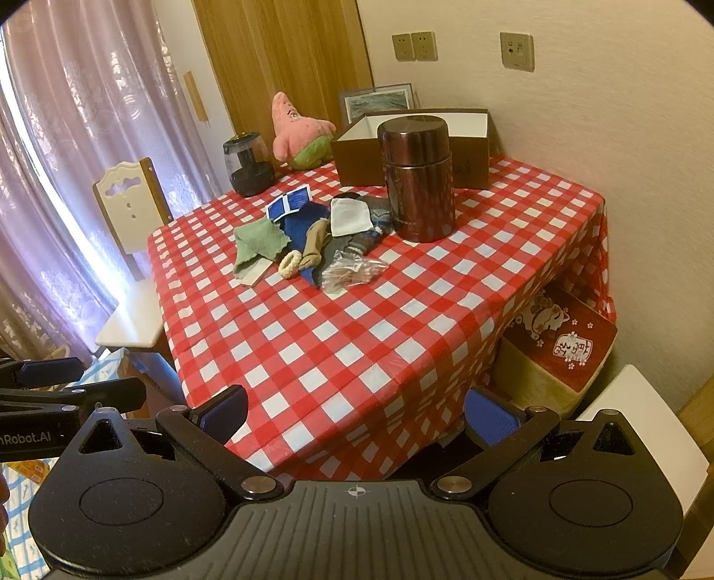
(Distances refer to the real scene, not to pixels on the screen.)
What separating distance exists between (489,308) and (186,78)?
124.6 centimetres

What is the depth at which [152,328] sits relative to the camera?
3.437 feet

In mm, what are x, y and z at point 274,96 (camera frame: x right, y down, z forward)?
(-230, -609, 799)

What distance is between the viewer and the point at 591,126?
1.571 feet

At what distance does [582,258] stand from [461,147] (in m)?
0.376

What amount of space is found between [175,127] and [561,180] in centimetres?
164.1

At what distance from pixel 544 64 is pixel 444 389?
68.3 cm

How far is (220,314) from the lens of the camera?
50.4 cm

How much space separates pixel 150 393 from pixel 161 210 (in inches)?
26.73

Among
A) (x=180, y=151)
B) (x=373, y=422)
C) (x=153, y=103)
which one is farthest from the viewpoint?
(x=180, y=151)

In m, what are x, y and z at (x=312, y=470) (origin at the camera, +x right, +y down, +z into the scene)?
(-0.051, 0.195, 0.370)

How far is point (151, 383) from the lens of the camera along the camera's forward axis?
115.1 cm

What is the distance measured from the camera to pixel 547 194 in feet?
1.878

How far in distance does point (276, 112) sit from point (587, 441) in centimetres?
98.2

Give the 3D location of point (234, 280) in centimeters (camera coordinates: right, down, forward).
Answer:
(-21.4, -5.1, 56.6)

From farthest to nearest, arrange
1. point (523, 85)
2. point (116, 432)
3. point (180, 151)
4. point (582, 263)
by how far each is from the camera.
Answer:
point (180, 151), point (582, 263), point (523, 85), point (116, 432)

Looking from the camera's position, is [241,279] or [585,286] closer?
[241,279]

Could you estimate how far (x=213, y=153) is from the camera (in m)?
1.273

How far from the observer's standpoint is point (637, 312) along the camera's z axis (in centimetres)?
59.4

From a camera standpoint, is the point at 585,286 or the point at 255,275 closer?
the point at 255,275

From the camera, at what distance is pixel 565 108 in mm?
504

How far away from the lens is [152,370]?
124.5cm

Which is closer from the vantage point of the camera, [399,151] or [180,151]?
[399,151]
